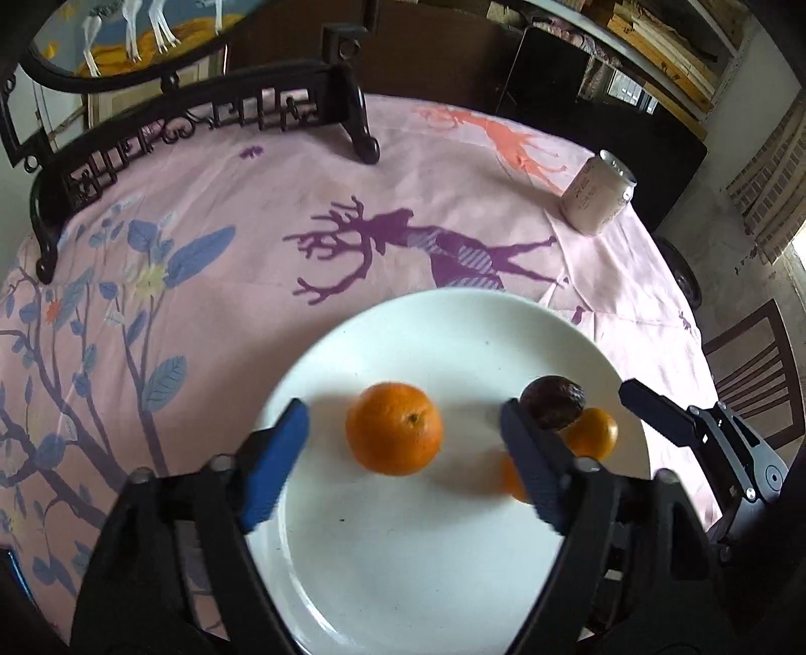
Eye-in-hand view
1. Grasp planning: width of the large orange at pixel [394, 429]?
Looks like 1.8 in.
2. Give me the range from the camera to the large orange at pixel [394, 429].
Depth: 5.0 in.
